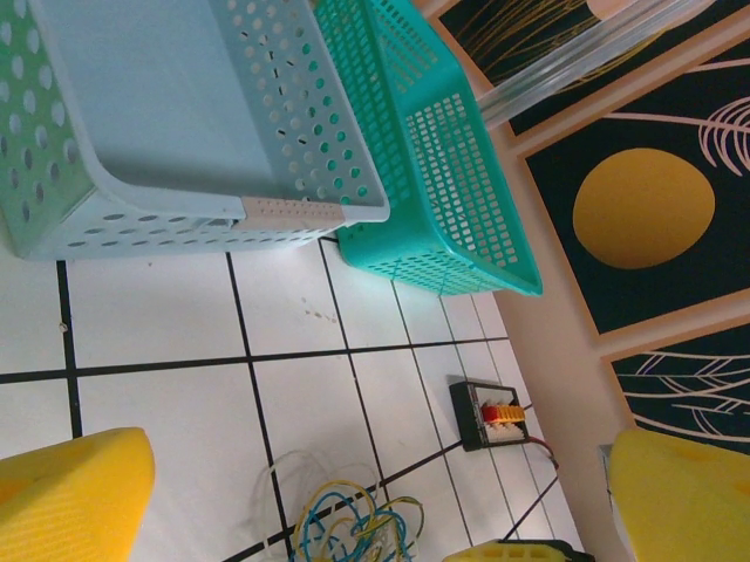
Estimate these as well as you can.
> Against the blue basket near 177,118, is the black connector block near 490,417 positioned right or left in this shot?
right
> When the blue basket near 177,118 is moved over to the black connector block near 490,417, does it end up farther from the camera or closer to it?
farther
